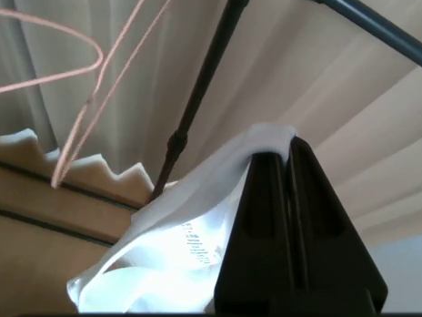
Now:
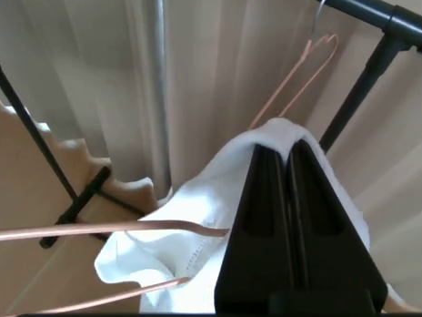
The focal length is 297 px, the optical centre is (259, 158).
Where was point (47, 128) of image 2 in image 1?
out of view
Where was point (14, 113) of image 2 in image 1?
out of view
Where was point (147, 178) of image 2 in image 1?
[28, 130]
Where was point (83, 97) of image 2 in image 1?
out of view
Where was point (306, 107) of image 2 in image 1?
[198, 49]
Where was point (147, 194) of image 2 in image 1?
[30, 149]
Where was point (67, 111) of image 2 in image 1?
out of view
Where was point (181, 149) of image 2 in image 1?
[62, 96]
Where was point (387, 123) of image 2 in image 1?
[280, 68]
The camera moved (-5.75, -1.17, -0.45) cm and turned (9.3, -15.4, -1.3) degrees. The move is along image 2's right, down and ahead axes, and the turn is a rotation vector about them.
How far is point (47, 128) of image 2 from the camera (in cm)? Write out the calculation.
Match in image 1: out of view, so can't triangulate
Depth ≈ 144.9 cm
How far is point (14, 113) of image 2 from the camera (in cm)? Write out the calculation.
Match in image 1: out of view, so can't triangulate
Depth ≈ 146.6 cm
